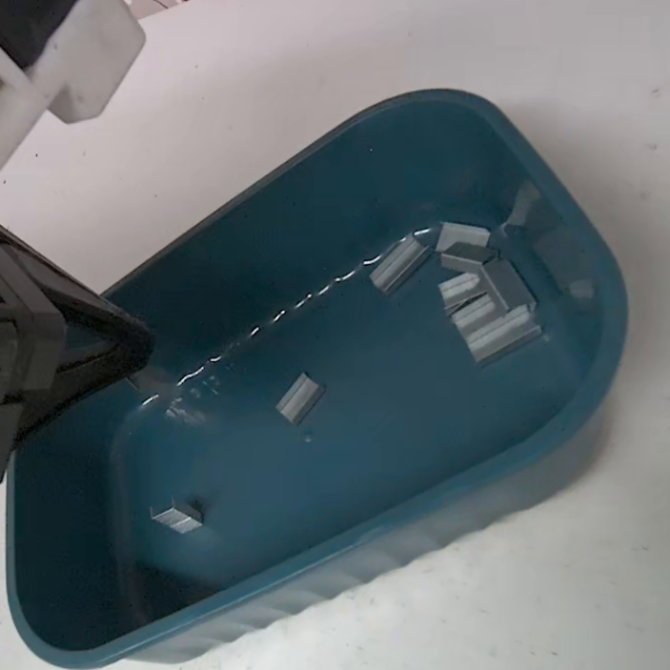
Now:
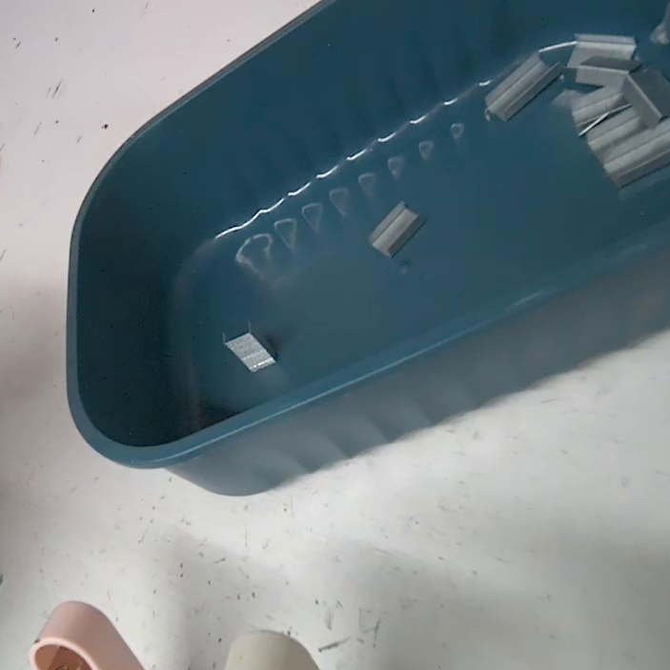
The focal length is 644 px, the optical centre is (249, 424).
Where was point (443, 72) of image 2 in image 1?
[333, 253]
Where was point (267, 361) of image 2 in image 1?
[194, 525]
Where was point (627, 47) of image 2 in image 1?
[483, 234]
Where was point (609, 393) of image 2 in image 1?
[478, 564]
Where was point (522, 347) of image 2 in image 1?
[386, 551]
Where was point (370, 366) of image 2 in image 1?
[253, 584]
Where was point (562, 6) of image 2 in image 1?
[426, 199]
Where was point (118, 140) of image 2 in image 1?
hidden
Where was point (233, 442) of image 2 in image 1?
[148, 644]
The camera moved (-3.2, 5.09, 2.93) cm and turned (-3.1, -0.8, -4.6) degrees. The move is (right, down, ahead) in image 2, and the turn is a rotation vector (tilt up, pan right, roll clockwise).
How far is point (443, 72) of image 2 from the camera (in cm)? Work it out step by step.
Same point in image 1: (333, 253)
Lens distortion: small, but non-square pixels can throw off triangulation
Estimated depth: about 27.4 cm
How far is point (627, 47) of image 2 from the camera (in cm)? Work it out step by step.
Same point in image 1: (483, 234)
Lens distortion: small, but non-square pixels can throw off triangulation
Estimated depth: about 24.5 cm
